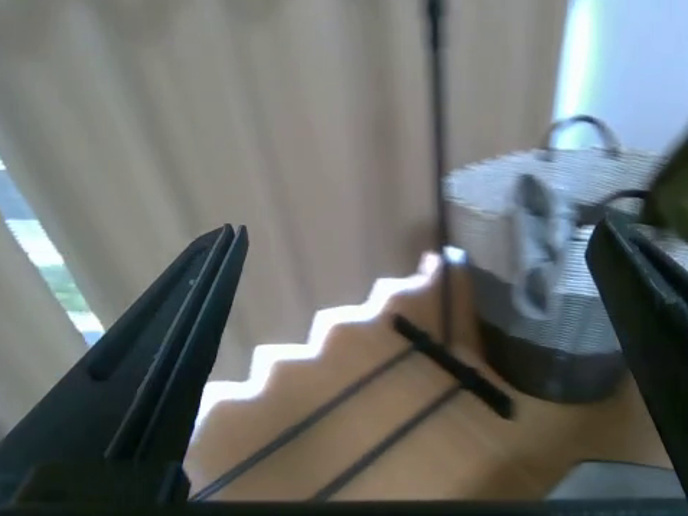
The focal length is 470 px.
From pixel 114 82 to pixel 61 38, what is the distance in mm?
81

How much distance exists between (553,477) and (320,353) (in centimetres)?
58.5

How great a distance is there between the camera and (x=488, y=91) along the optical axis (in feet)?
3.873

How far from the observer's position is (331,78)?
0.916 metres

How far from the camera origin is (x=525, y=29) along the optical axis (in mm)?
1160

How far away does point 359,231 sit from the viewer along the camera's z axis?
44.90 inches

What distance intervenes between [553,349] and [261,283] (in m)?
0.624

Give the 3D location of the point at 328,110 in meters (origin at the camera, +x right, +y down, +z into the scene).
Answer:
(-0.034, -0.296, 0.944)

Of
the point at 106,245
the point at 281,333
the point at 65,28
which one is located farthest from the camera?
the point at 281,333

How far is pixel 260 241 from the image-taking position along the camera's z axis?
996mm

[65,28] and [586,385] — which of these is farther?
[586,385]

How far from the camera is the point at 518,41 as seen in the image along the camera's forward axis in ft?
3.821

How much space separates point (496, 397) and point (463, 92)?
28.41 inches

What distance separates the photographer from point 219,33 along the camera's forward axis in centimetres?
77.6

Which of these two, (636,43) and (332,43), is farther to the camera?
(636,43)

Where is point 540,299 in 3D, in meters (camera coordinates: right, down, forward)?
(0.323, 0.068, 0.760)

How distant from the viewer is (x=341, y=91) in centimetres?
93.9

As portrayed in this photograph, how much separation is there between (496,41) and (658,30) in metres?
0.413

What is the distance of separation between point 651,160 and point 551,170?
0.637 feet

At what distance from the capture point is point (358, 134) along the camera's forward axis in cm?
100.7

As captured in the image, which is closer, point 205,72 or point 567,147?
point 205,72

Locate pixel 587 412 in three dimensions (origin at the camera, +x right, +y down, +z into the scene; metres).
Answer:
(0.513, 0.328, 0.957)

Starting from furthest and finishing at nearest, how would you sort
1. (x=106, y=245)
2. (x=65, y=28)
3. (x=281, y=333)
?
(x=281, y=333), (x=106, y=245), (x=65, y=28)
